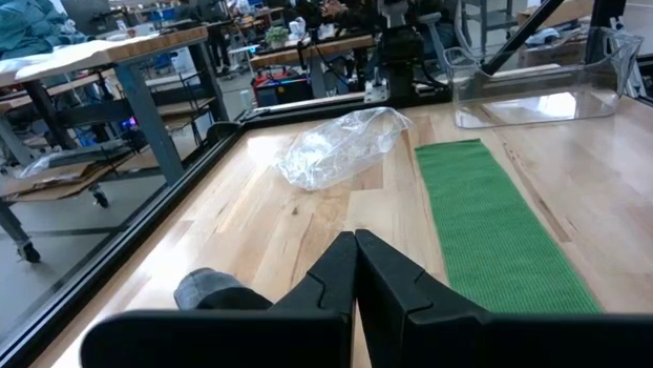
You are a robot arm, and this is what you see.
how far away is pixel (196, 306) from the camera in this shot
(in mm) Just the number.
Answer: 284
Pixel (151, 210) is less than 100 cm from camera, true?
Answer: Yep.
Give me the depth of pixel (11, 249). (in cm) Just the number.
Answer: 213.1
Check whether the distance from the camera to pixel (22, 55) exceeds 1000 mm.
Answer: Yep.
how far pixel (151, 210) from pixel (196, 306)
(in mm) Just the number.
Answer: 262
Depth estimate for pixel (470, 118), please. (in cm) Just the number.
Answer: 59.7
